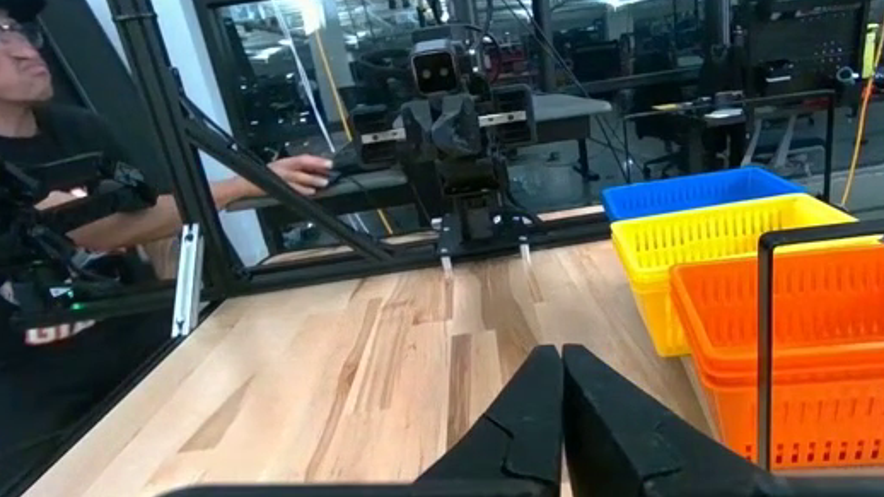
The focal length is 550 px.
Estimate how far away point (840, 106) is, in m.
2.365
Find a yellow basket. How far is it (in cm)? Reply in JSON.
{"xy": [707, 234], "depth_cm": 45.0}
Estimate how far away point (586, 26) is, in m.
3.571
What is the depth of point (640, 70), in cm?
358.7
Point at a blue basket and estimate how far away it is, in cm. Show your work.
Position in the image: (736, 185)
Edges: (604, 205), (783, 178)
Span in the image = √((783 - 604)² + (205 - 178)²) = 181 px
Physical span ≈ 16.2 cm
Depth = focal length × physical span / span in the image = 550 × 16.2 / 181 = 49.2 cm
